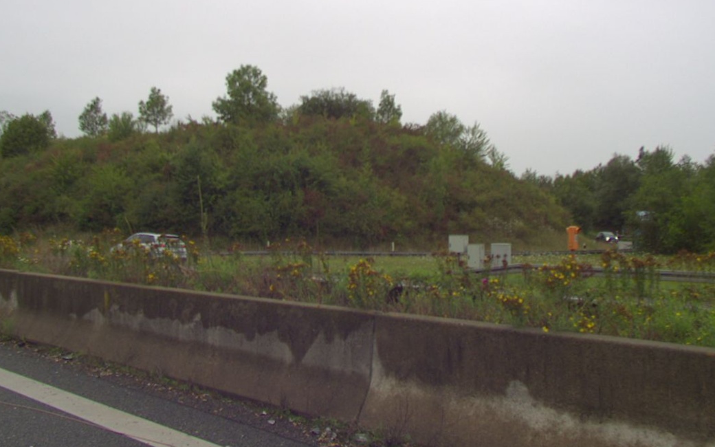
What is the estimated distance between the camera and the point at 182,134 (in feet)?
238

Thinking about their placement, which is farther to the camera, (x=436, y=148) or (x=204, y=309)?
(x=436, y=148)

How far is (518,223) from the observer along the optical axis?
68717mm

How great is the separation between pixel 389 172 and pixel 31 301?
61.8m

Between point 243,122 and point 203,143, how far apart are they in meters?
7.26

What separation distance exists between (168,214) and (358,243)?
15974mm

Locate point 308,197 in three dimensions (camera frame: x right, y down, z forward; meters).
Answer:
(-4.30, -2.23, 58.77)

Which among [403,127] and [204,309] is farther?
[403,127]

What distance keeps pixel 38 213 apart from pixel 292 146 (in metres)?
25.8

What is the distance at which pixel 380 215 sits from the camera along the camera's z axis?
58.6m

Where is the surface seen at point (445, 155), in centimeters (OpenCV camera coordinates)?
(883, -674, 7026)

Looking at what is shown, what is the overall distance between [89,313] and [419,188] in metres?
58.9

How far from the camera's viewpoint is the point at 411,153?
71581 mm

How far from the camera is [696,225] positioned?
44776mm

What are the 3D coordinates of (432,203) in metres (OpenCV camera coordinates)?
(6.76, -1.86, 64.17)

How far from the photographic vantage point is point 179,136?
73.9m

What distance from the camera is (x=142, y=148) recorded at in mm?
63838

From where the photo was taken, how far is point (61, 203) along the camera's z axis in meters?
64.0

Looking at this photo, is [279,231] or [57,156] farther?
[57,156]

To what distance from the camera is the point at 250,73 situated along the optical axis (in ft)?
256

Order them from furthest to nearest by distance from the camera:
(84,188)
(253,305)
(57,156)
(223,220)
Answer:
(57,156), (84,188), (223,220), (253,305)

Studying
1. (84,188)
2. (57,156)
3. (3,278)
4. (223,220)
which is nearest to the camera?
(3,278)

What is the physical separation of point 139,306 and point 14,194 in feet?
231
